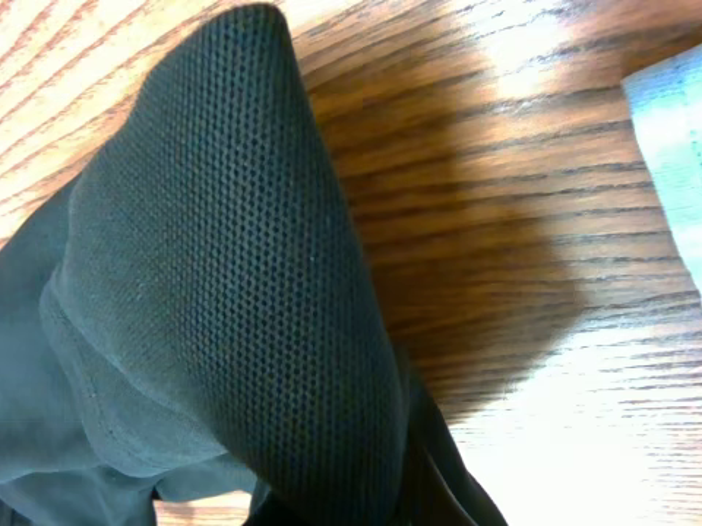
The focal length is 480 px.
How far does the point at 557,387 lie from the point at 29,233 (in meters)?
0.20

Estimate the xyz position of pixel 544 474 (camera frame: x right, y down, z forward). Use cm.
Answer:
(6.8, 7.4, 16.4)

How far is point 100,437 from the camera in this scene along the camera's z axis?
0.20 meters

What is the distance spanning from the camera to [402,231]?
0.14 m

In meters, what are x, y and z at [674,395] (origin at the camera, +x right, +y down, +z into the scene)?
(0.091, 0.037, 0.130)

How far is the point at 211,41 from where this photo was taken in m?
0.07

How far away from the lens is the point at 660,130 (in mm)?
97

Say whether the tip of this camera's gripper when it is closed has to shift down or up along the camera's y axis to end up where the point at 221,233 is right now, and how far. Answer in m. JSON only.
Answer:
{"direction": "up", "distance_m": 0.039}

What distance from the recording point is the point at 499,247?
12.7cm

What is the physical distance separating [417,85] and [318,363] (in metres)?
0.07

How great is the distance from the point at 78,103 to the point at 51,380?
13.3cm

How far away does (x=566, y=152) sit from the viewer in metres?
0.11

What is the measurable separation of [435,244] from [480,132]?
34mm

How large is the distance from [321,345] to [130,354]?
55mm

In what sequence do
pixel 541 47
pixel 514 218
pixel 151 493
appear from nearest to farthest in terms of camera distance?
pixel 541 47, pixel 514 218, pixel 151 493

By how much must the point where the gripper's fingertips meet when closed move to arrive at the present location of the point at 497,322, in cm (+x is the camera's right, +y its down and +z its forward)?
(4.2, -1.7, 4.5)

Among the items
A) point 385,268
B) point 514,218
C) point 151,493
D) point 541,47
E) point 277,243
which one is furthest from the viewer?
point 151,493

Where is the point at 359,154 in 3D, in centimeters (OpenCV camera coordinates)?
(0.2, -3.0, 12.9)

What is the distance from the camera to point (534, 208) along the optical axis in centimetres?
11.9

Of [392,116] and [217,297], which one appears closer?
[217,297]

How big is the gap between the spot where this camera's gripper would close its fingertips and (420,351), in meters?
0.07

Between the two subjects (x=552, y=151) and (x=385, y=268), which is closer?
(x=552, y=151)

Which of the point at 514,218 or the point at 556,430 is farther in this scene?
the point at 556,430

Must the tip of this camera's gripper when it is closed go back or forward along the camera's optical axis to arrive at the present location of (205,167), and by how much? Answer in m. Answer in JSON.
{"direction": "back", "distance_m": 0.018}

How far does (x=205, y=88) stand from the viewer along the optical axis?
0.07 metres

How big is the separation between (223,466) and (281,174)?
0.18 m

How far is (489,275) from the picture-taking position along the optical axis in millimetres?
133
